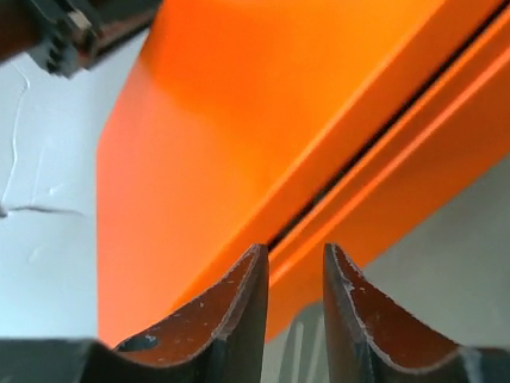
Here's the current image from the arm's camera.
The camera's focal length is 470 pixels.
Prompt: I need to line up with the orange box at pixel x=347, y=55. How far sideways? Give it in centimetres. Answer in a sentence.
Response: The left/right displacement of the orange box relative to the tool tip is 1.7cm to the right.

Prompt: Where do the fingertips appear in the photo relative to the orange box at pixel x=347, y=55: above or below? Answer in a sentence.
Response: In the photo, the fingertips are below the orange box at pixel x=347, y=55.

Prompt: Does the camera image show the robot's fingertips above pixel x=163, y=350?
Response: Yes.

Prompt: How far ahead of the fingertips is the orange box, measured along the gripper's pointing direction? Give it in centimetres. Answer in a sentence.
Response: Along where the gripper points, the separation between its tips and the orange box is 4.8cm.

